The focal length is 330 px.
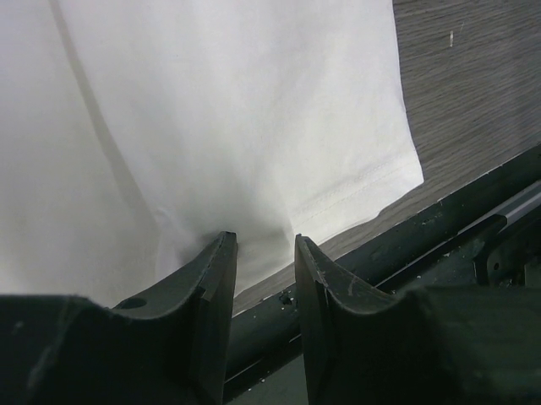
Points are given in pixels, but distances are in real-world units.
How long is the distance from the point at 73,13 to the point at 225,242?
99 mm

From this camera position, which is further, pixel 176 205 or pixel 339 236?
pixel 339 236

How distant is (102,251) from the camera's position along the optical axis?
0.13 metres

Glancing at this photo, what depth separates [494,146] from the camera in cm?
23.7

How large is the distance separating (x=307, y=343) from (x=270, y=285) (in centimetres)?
6.7

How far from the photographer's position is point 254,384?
17.8 centimetres

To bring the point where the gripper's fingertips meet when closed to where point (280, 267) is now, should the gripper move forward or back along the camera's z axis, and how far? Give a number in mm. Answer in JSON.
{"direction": "forward", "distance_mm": 22}

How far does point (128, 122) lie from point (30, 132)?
32 millimetres

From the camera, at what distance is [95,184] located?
12.7 centimetres

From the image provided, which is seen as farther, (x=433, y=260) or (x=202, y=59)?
(x=433, y=260)

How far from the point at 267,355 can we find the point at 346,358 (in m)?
0.14

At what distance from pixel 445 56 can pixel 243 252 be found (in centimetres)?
17.1

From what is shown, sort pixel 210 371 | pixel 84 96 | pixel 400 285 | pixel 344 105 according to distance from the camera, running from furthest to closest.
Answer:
pixel 400 285 → pixel 344 105 → pixel 84 96 → pixel 210 371

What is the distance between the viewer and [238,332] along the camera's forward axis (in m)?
0.18

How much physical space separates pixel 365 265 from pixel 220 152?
131 mm

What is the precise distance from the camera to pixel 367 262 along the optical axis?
0.22 m

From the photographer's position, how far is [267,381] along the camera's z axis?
0.592 ft

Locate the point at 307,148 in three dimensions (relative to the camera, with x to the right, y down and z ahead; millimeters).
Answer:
(18, -28, 162)

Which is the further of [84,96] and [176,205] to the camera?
[176,205]

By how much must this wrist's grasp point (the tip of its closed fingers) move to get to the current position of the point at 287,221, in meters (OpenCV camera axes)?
(0.011, -0.010, 0.015)

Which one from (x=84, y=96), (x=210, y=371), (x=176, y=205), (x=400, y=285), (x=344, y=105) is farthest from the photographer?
(x=400, y=285)

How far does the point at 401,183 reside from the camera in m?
0.19

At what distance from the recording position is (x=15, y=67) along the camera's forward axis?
11.1 cm

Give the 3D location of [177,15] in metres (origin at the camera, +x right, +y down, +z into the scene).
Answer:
(-0.036, -0.074, 0.128)

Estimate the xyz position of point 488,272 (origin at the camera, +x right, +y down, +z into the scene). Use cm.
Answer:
(16.0, 5.0, 24.2)

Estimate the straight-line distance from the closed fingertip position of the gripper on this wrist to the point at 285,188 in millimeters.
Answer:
30

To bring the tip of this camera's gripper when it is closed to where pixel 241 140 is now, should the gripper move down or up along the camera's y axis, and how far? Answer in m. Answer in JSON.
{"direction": "up", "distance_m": 0.046}
